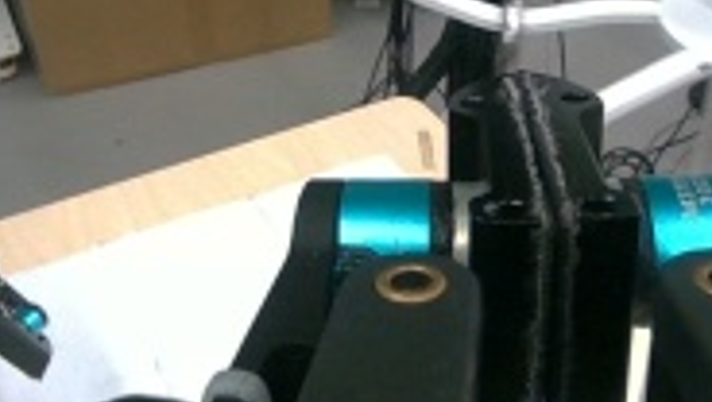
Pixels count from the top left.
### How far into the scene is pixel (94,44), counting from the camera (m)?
2.04 m

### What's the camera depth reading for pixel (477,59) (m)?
1.63 m

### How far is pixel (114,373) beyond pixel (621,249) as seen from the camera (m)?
0.53 m

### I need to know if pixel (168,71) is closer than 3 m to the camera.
Yes

